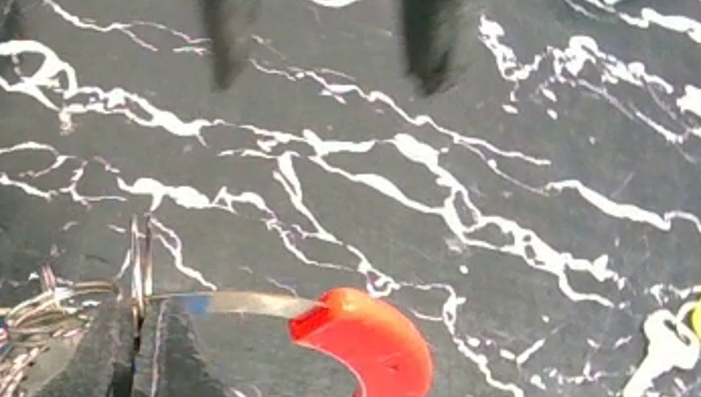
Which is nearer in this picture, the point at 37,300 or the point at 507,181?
the point at 37,300

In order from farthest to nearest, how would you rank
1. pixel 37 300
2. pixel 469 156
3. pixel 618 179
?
1. pixel 618 179
2. pixel 469 156
3. pixel 37 300

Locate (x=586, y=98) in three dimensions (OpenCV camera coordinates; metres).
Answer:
(0.114, -0.049, 0.464)

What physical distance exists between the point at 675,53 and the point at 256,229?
11.26 inches

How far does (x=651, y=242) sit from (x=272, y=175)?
18.3 centimetres

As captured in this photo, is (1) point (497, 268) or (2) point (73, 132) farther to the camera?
(1) point (497, 268)

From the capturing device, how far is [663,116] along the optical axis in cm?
48.2

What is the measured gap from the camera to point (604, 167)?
442 mm

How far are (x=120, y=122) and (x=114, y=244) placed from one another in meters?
0.06

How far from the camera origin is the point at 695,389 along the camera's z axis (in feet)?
1.29

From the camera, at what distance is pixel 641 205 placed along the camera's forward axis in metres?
0.44

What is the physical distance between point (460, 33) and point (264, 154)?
9.19 inches

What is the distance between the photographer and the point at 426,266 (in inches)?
14.43

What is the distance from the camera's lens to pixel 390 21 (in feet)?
1.42

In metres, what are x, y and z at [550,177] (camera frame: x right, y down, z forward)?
(0.088, -0.009, 0.423)

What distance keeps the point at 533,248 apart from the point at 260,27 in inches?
6.04

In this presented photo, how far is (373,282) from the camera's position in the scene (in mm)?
352

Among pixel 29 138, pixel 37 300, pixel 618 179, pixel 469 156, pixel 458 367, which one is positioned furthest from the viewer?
pixel 618 179

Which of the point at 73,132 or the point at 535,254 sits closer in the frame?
the point at 73,132

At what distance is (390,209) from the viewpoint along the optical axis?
373 millimetres

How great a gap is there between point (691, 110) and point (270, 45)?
233 millimetres

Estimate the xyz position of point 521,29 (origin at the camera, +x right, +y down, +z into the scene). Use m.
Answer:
(0.084, -0.086, 0.472)

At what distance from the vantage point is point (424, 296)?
0.36 metres
